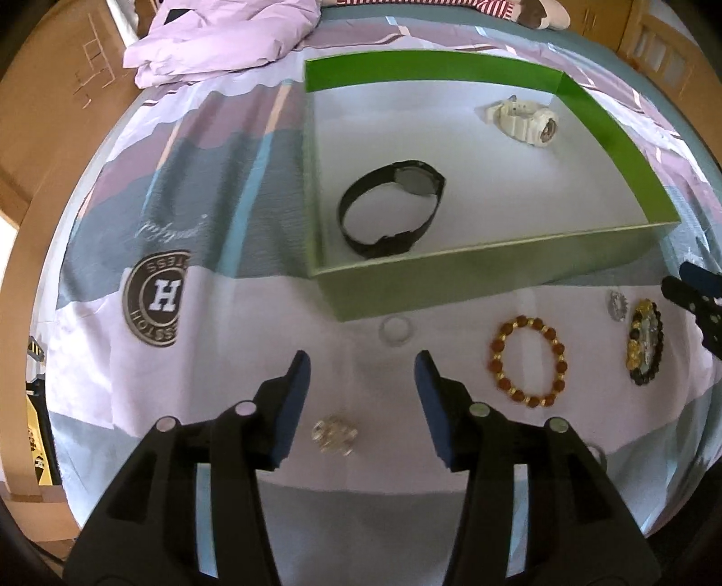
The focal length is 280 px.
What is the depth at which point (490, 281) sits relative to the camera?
0.134m

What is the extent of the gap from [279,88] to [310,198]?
27.2 cm

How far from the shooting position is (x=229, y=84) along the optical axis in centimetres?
29.4

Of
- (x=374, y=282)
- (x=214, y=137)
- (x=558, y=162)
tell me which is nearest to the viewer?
(x=374, y=282)

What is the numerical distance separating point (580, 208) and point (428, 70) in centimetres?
18.1

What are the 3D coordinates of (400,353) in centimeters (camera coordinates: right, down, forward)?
(2.2, 3.8, 15.3)

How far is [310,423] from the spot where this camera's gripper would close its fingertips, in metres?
0.052

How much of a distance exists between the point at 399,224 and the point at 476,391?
117mm

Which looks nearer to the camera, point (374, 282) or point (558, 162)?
point (374, 282)

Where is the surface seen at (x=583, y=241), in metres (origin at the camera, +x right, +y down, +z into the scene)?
(0.109, -0.022, 0.103)

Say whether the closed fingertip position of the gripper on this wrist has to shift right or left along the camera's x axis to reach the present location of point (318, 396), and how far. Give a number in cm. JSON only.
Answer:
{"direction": "left", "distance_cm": 2.4}

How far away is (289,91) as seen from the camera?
261 millimetres

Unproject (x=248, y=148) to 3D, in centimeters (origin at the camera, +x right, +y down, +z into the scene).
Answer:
(-10.7, -13.2, 22.5)

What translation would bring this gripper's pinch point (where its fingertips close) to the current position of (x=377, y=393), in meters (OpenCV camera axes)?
(0.009, 0.024, 0.015)

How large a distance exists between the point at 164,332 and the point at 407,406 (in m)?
0.175

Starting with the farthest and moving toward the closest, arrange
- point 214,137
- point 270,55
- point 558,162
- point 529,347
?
point 270,55 → point 214,137 → point 558,162 → point 529,347

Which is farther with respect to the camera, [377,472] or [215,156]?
[215,156]

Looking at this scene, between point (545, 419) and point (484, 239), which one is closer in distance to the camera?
point (545, 419)

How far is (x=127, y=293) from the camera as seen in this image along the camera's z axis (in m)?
0.160

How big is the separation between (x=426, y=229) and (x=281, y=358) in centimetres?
12.1

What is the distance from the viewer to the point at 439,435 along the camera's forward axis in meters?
0.076

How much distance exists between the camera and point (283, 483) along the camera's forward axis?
0.416 ft

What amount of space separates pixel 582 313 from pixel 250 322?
0.227 metres

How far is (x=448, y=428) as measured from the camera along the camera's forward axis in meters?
0.071

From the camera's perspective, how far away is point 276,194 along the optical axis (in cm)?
20.1

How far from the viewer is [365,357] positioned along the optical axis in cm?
15.3

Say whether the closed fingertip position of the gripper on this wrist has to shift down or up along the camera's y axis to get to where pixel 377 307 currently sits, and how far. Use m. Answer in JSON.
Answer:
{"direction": "up", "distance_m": 0.024}
